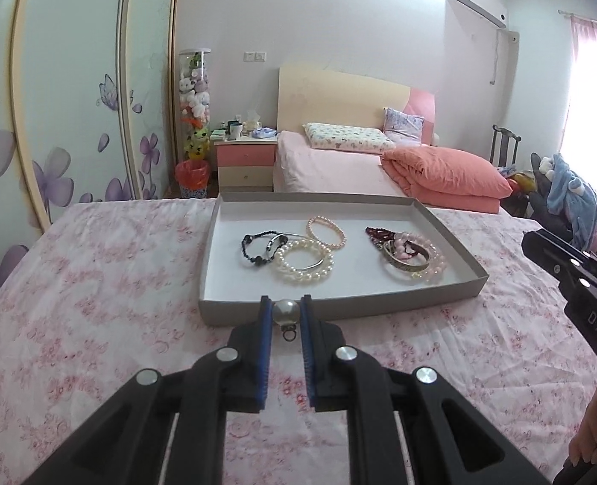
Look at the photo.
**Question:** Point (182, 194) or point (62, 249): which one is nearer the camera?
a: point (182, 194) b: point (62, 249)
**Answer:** b

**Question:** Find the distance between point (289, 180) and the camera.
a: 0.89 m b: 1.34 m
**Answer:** b

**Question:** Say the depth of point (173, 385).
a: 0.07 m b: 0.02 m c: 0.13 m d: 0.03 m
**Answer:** a

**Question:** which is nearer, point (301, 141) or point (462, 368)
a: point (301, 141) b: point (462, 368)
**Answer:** b

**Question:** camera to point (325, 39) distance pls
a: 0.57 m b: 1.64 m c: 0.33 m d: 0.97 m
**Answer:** b

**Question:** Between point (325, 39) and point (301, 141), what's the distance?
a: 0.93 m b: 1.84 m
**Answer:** a

